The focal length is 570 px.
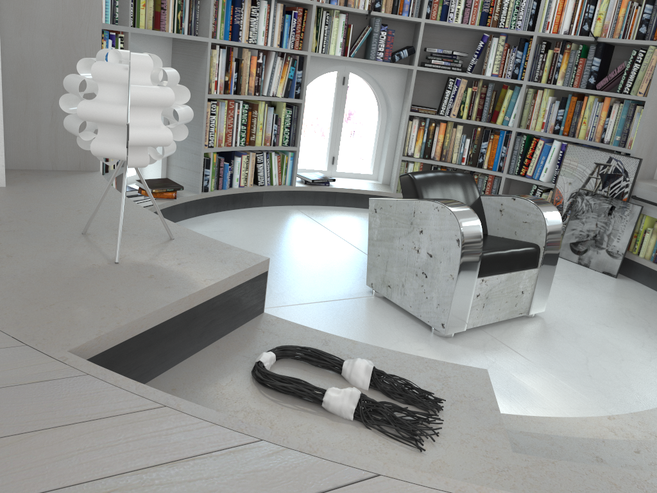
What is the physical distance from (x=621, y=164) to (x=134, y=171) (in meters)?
12.9

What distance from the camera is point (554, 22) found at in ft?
14.6

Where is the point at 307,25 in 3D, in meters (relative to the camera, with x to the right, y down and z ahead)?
(-0.17, -1.62, 4.53)

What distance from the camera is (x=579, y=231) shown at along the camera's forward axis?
14.3 ft

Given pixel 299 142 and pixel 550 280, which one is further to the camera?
pixel 299 142

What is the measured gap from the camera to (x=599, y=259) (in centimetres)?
424

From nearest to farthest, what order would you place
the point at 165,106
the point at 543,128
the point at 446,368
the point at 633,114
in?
1. the point at 165,106
2. the point at 446,368
3. the point at 633,114
4. the point at 543,128

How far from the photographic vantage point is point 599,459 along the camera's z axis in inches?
59.4

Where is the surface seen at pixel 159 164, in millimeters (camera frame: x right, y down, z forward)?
(-1277, -494, 4295)

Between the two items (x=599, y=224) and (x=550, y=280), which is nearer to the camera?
(x=550, y=280)

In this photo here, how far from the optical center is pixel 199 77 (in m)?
4.01

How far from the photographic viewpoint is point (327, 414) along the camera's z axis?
126cm

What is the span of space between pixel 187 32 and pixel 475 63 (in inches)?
93.4

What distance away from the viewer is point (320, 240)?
4.10 m

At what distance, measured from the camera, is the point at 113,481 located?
762 mm

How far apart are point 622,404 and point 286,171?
315cm

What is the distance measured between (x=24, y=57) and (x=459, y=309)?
2167 mm

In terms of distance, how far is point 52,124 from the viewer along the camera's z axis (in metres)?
2.23

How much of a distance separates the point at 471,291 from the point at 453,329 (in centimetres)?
21

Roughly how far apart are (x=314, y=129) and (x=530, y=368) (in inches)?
1168

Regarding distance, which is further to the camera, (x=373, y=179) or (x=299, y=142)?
(x=373, y=179)

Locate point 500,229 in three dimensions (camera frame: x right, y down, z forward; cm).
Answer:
(100, 0, 331)

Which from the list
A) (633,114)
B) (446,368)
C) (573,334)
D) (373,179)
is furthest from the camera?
(373,179)
